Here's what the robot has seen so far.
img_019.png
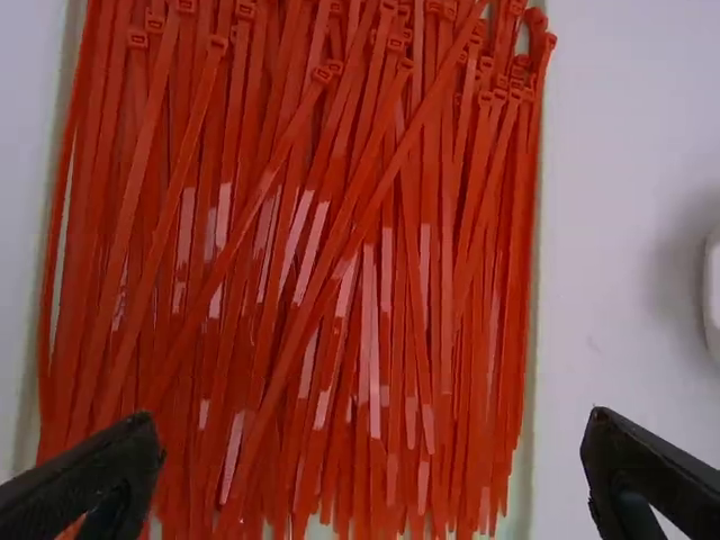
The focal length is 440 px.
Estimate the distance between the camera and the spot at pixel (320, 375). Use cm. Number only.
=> 22.5
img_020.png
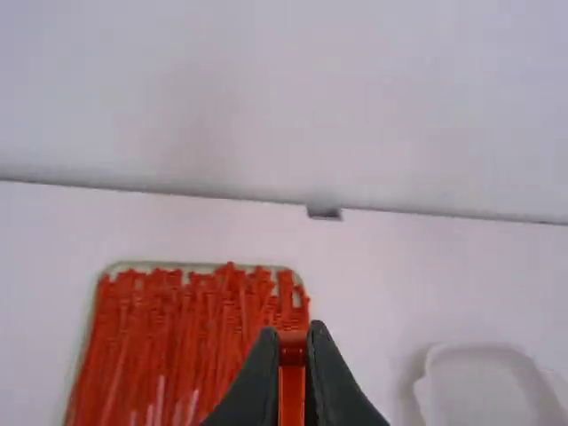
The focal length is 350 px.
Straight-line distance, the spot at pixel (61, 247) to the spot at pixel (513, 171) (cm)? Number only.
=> 76.0
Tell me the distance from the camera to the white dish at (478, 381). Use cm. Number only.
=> 46.9
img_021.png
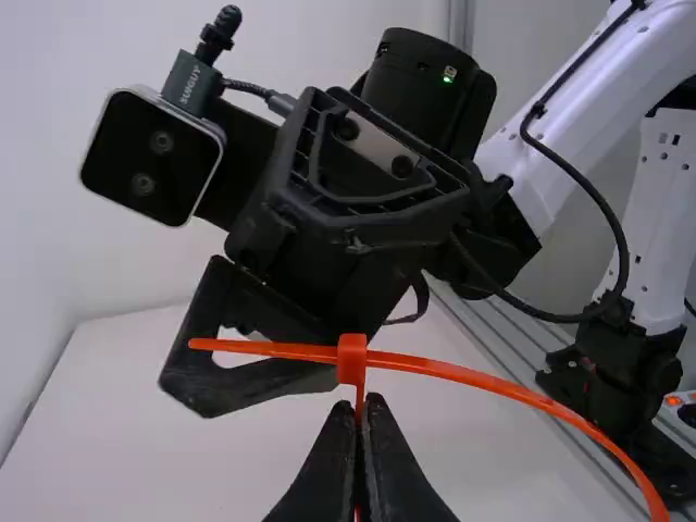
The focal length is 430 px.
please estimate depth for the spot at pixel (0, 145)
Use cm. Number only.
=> 68.2
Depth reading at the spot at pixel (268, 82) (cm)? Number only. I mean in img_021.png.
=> 75.9
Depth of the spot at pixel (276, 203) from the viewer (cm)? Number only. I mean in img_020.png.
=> 61.9
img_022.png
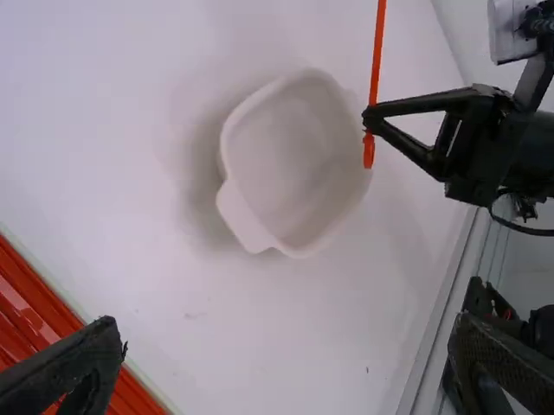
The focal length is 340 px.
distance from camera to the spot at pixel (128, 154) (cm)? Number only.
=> 24.6
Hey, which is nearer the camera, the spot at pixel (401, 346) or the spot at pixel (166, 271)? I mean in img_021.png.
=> spot at pixel (401, 346)
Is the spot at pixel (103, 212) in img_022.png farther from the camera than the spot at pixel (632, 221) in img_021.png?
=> nope
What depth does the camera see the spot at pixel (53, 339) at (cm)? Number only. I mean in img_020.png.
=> 36.5
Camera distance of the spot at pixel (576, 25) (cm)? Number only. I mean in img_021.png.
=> 88.7
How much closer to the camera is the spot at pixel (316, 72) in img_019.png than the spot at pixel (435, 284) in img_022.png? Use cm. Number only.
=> 31.2
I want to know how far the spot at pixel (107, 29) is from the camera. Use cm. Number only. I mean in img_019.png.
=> 20.7
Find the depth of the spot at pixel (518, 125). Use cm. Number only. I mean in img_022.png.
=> 20.8
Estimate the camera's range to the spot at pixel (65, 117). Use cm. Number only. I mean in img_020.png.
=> 44.4
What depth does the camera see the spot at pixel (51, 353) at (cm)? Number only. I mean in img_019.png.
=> 20.0
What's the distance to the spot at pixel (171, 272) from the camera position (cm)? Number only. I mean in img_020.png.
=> 44.6
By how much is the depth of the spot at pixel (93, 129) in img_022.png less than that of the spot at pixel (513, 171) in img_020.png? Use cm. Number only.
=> 42.4
